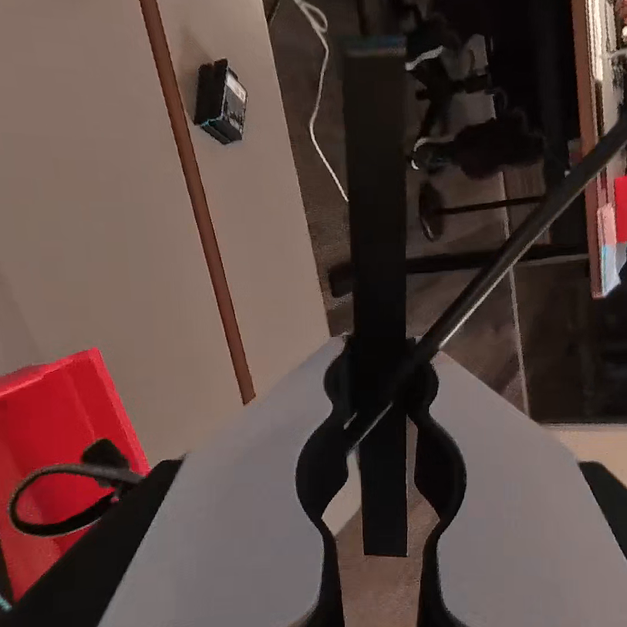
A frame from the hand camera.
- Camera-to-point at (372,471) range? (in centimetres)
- I'd say 13.2 centimetres.
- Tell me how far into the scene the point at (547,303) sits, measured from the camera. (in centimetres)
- Approximately 390.6 centimetres.
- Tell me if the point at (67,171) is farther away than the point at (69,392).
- yep
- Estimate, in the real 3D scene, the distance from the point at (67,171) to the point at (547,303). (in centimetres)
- Around 382.2 centimetres.
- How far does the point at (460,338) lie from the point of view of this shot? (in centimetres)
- I'd estimate 312.2 centimetres.
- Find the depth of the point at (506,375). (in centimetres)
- Its depth is about 379.5 centimetres.
